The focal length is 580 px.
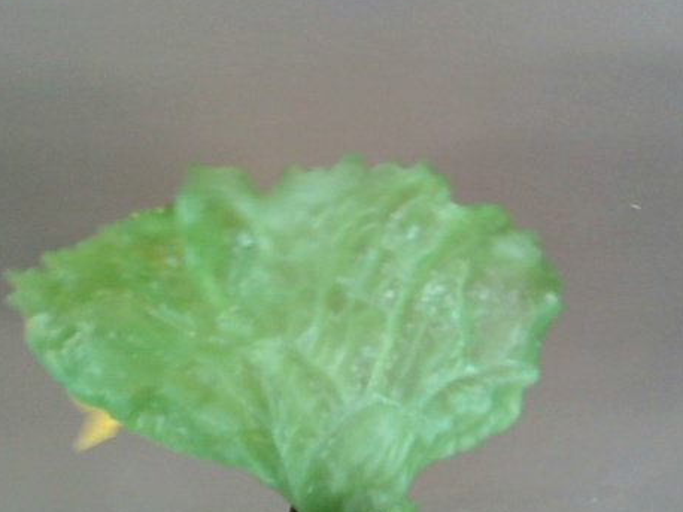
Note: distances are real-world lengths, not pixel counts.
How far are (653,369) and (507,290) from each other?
1.224ft

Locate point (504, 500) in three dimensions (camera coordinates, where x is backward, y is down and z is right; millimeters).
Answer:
(-500, 222, 148)

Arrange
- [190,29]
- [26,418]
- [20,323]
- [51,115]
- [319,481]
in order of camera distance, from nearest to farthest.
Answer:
1. [319,481]
2. [190,29]
3. [51,115]
4. [20,323]
5. [26,418]

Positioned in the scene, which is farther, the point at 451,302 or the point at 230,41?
the point at 230,41

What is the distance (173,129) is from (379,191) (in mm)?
269

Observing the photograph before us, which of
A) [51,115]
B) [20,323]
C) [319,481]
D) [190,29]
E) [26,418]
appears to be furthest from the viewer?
[26,418]

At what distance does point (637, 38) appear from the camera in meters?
0.331

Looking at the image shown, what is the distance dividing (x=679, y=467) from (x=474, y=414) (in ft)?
1.518

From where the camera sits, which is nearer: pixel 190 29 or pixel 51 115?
pixel 190 29

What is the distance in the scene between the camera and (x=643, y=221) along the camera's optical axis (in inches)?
14.90

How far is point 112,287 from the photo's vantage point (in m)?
0.120

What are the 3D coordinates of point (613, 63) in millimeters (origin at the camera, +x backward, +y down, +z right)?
(-337, -114, 161)

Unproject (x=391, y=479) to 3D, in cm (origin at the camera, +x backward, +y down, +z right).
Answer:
(-12.9, 5.2, 1.2)

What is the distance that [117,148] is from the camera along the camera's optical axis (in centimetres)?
37.0

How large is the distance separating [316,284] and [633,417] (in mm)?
430

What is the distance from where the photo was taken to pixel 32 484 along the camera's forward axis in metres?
0.503

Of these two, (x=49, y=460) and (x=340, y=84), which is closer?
(x=340, y=84)

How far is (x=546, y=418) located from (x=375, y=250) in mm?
392

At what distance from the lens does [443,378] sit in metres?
0.129

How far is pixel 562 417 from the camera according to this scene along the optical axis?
0.455 m

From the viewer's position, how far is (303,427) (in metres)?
0.125

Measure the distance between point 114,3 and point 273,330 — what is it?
284mm

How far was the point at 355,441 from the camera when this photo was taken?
126 millimetres
